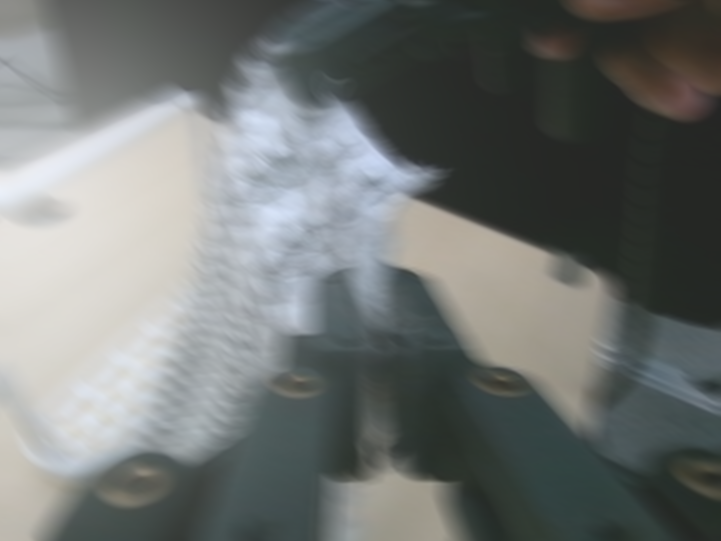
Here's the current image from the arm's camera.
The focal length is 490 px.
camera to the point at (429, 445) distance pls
8.1 centimetres
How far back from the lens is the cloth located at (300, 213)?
15.5 centimetres
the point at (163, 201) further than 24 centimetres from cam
Yes
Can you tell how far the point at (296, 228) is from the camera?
15.5 centimetres
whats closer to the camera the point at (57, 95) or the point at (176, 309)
The point at (176, 309)
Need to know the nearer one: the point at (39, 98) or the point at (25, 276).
The point at (25, 276)
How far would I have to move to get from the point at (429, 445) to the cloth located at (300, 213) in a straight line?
9.3 centimetres
